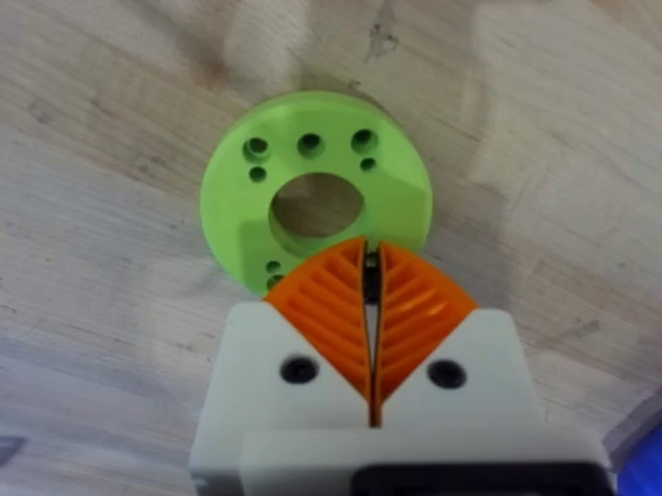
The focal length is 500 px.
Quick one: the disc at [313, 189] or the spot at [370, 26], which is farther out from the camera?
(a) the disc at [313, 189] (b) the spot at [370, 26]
a
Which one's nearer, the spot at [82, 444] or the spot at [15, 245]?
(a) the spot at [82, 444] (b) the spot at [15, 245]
b
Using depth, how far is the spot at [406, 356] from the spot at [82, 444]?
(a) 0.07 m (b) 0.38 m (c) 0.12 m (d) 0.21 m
d
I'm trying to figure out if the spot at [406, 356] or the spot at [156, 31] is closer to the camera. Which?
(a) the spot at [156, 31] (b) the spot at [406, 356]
b
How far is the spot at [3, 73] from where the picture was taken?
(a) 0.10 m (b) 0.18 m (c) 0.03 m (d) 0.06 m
b
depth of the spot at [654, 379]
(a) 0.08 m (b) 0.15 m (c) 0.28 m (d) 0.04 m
c
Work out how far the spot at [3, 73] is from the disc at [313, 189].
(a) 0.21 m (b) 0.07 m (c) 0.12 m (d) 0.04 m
c
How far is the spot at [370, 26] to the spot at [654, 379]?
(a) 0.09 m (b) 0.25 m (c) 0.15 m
b
